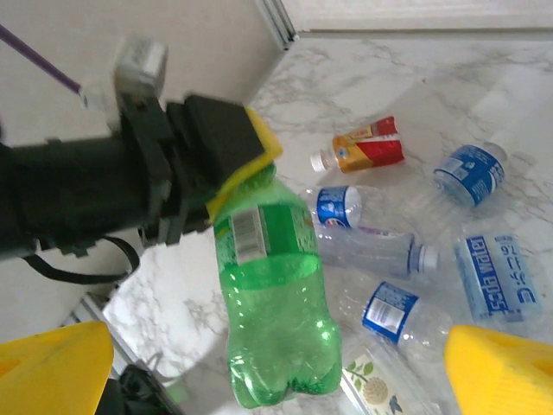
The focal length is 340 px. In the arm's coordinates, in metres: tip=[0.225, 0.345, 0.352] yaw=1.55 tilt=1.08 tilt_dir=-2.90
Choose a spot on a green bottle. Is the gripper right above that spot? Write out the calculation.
Green bottle: at (275, 303)
Where the gripper would land: (425, 411)
Error right in the picture ~ -0.033 m
Error up in the picture ~ 0.034 m
Picture right, in the arm's axes = (cos(yaw), sin(yaw)) = (cos(1.55), sin(1.55)) = (0.021, 1.000)
Picture up, in the arm's axes = (-sin(yaw), cos(yaw)) = (-1.000, 0.021)
Move = error right * picture right + error up * picture up = -0.033 * (0.021, 1.000) + 0.034 * (-1.000, 0.021) = (-0.035, -0.032) m
Goal = tip + move = (0.225, 0.345) + (-0.035, -0.032) = (0.190, 0.313) m
Distance to move = sqrt((-0.035)**2 + (-0.032)**2) = 0.047 m
Lined up (within 0.02 m)? 0.047 >= 0.02, so no
